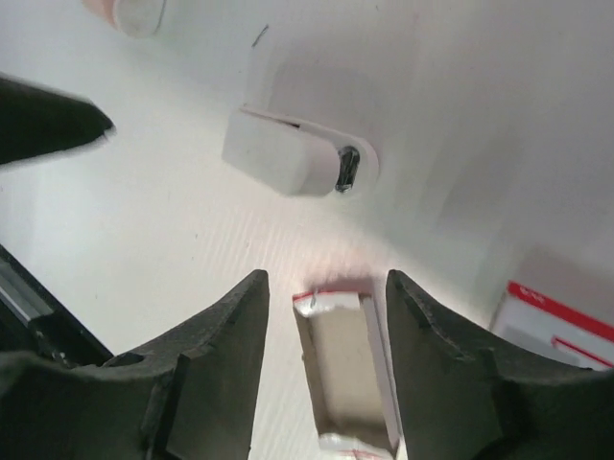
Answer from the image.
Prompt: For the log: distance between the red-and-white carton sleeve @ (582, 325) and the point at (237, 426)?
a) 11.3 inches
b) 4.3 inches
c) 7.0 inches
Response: b

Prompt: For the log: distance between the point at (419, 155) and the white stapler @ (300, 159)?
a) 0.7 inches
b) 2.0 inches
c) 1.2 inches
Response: b

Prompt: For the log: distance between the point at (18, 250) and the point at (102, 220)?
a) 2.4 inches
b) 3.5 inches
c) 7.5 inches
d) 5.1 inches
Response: d

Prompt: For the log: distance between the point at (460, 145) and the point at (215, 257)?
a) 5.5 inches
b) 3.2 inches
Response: a

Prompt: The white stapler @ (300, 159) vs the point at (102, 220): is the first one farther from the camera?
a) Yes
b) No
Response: b

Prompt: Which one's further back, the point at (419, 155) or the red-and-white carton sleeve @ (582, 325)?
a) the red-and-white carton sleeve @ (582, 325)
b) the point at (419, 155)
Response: b

